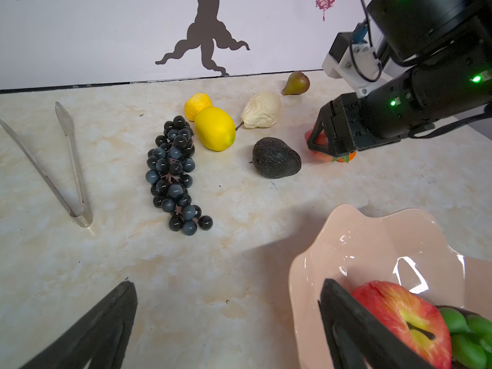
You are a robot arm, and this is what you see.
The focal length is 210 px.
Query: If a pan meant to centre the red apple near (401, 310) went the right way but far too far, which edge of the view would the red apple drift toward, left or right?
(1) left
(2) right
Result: 1
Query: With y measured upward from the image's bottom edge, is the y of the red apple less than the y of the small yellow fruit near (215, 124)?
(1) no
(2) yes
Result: 2
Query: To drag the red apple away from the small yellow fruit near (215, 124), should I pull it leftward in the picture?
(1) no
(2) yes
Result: 1
